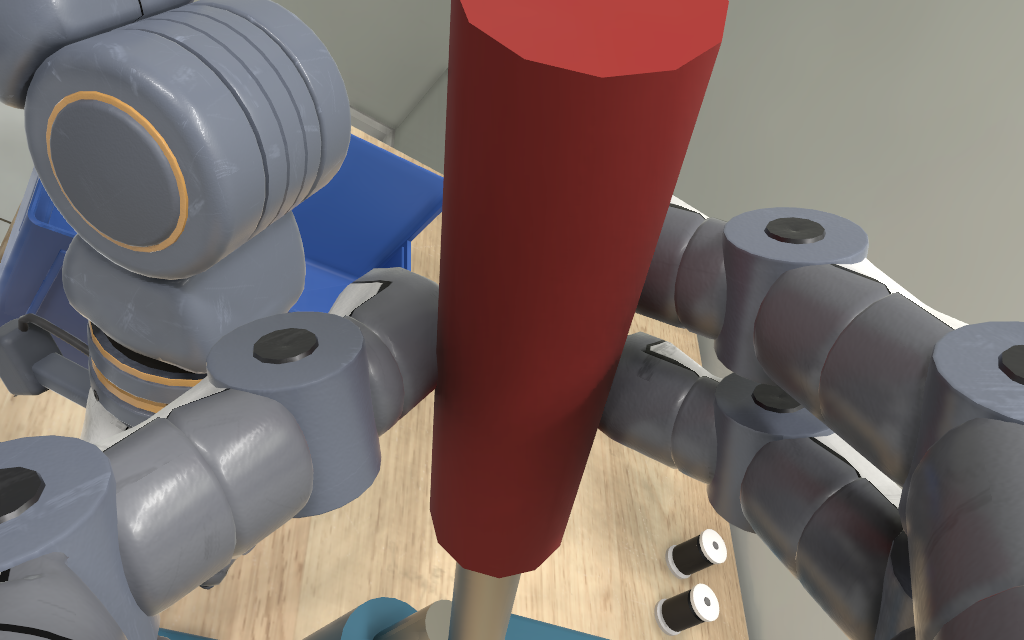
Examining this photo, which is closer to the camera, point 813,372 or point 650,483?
point 813,372

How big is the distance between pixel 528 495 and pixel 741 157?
95.2 cm

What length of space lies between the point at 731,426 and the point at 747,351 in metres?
0.012

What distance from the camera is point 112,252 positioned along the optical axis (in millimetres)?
239

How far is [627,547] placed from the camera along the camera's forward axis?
2.328 feet

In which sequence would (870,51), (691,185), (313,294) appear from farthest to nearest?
(691,185)
(870,51)
(313,294)

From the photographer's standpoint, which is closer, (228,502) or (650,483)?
(228,502)

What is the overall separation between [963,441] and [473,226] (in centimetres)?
4.7

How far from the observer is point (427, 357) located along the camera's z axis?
11.6cm

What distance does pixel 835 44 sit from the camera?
95.9cm

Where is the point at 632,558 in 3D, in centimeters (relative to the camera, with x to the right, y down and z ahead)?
(9.6, 18.9, 70.7)

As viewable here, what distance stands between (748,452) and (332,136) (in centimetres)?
17.8

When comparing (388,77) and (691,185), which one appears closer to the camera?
(691,185)

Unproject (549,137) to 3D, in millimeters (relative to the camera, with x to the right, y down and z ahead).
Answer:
(3, -15, 75)

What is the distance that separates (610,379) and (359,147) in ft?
1.577

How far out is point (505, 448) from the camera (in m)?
0.115

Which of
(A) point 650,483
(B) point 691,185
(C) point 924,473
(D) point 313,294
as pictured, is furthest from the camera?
(B) point 691,185

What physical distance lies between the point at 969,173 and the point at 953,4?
19.6cm

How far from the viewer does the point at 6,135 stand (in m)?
1.569

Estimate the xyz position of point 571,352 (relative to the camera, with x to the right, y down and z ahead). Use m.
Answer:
(0.007, 0.004, 0.099)

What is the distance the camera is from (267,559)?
51.6 centimetres

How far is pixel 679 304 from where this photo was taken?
0.108 m

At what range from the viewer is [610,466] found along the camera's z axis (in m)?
0.747
